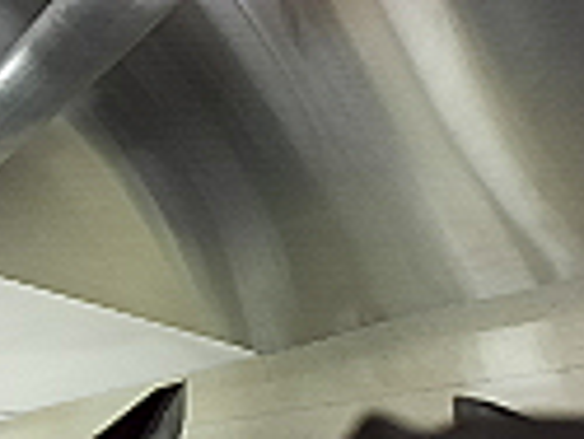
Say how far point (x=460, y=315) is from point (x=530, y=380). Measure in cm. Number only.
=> 14
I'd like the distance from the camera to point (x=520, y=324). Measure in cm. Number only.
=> 74
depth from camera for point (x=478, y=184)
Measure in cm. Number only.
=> 41
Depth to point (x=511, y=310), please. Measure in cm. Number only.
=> 75
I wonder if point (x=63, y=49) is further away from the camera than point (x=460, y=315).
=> No.
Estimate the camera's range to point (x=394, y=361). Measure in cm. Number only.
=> 81
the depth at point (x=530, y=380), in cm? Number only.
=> 70
